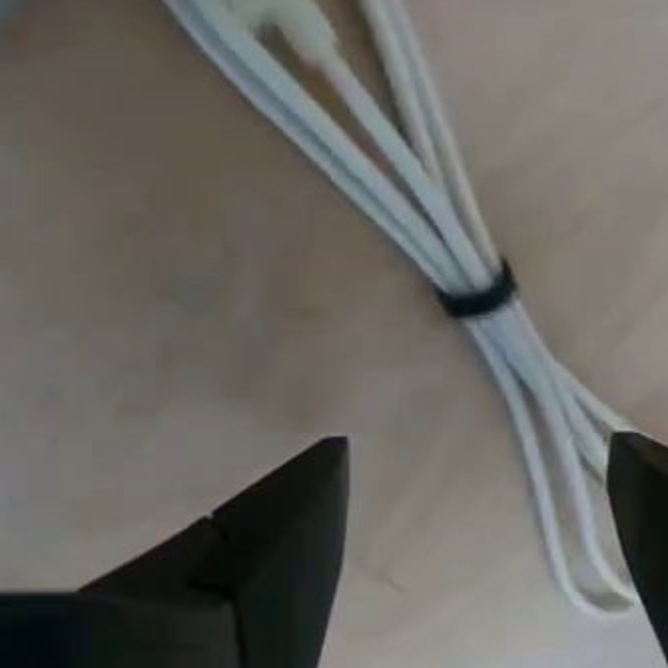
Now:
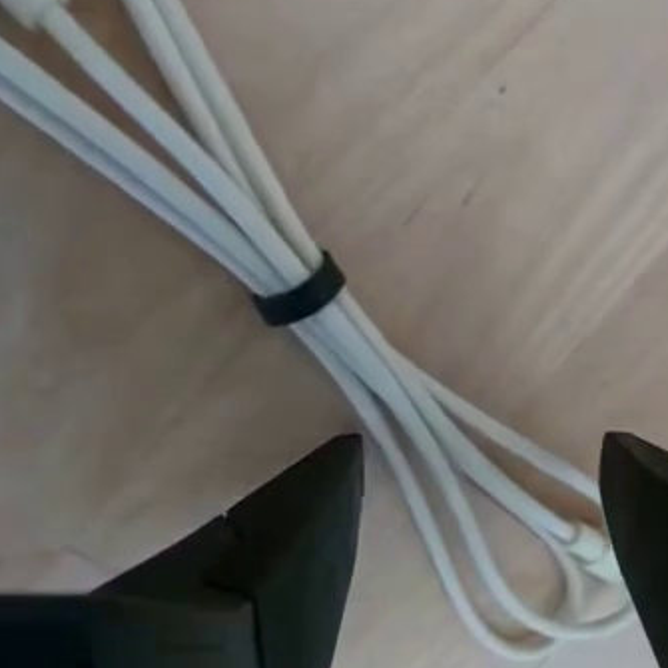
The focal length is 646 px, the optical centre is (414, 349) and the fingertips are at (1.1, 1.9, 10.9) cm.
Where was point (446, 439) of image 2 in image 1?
[574, 427]
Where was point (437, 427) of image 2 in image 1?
[568, 416]
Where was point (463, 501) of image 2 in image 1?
[582, 480]
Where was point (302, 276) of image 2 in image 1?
[483, 280]
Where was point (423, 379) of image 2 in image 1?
[564, 374]
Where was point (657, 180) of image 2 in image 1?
out of view
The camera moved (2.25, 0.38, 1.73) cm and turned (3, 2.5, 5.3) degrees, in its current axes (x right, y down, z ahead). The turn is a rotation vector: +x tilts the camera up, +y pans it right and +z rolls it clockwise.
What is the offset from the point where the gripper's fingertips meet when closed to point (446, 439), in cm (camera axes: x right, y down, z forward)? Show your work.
Same point in image 1: (574, 427)
Lens distortion: small
Corrected for the turn = (574, 427) rotated by (-3, -2.5, -5.3) degrees = (553, 447)
Shift in x = 553 - 446 = 107 px
Pixels from centre = 553 - 414 = 139 px
Depth = (focal length * move right - pixels from centre * move ahead) / shift = (646 * 2.25 - 139 * 1.73) / 107 = (1453.5 - 240.47) / 107 = 1213.03 / 107 = 11.3 cm
Right of the camera = (x - centre x) * depth / focal length = (446 - 414) * 11.3 / 646 = 0.6 cm
Down from the camera = (y - centre y) * depth / focal length = (439 - 349) * 11.3 / 646 = 1.6 cm
From the fingertips = (right, down, depth) - fingertips = (0.6, 1.6, 11.3) - (1.1, 1.9, 10.9) = (-0.5, -0.3, 0.4) cm
Would closing now pinch that exact spot? yes
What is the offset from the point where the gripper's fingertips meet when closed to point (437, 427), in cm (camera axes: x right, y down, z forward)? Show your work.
Same point in image 1: (568, 416)
Lens distortion: small
Corrected for the turn = (568, 416) rotated by (-3, -2.5, -5.3) degrees = (546, 436)
Shift in x = 546 - 437 = 109 px
Pixels from centre = 546 - 414 = 132 px
Depth = (focal length * move right - pixels from centre * move ahead) / shift = (646 * 2.25 - 132 * 1.73) / 109 = (1453.5 - 228.36) / 109 = 1225.14 / 109 = 11.2 cm
Right of the camera = (x - centre x) * depth / focal length = (437 - 414) * 11.2 / 646 = 0.4 cm
Down from the camera = (y - centre y) * depth / focal length = (427 - 349) * 11.2 / 646 = 1.4 cm
From the fingertips = (right, down, depth) - fingertips = (0.4, 1.4, 11.2) - (1.1, 1.9, 10.9) = (-0.7, -0.5, 0.3) cm
Would closing now pinch that exact spot? yes
